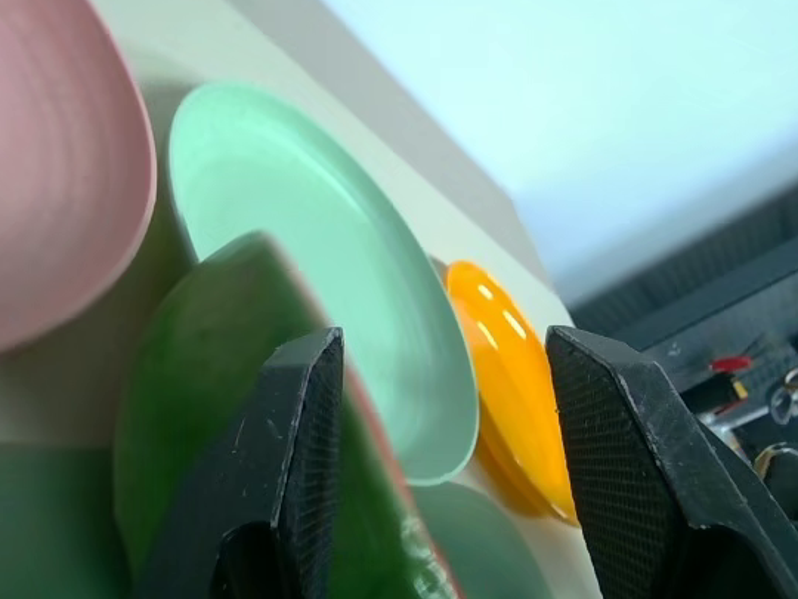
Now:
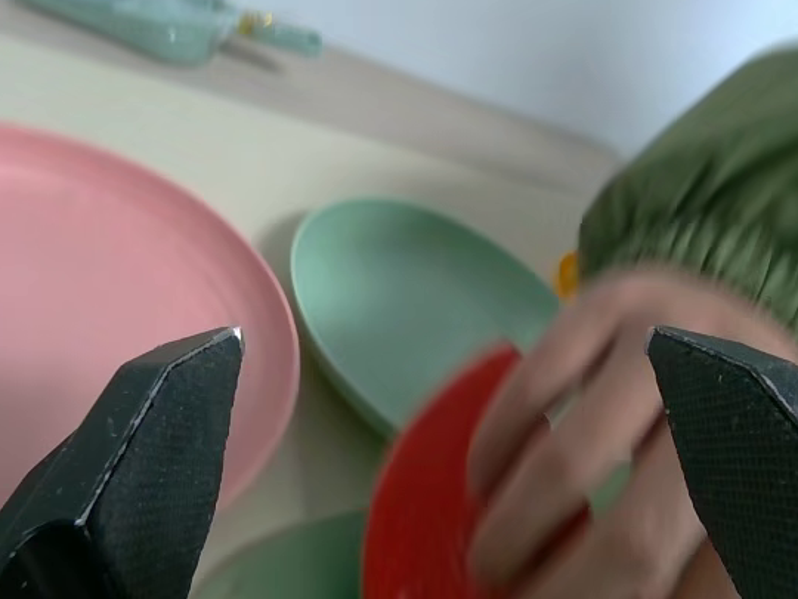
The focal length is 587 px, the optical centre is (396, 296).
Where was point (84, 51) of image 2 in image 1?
out of view
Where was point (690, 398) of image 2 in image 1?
on the gripper
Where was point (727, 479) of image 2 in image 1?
on the gripper
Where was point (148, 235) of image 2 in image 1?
out of view
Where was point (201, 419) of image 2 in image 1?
on the gripper
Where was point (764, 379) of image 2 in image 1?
on the gripper
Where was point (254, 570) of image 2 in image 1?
out of view
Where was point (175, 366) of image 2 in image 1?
on the gripper
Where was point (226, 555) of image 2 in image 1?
out of view
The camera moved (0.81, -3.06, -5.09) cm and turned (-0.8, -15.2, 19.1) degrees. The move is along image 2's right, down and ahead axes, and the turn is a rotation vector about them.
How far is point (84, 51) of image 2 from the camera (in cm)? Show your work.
Same point in image 1: out of view, so can't triangulate
Depth ≈ 39.7 cm
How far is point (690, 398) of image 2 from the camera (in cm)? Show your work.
Same point in image 1: it moves with the camera, so can't triangulate
Depth ≈ 9.0 cm
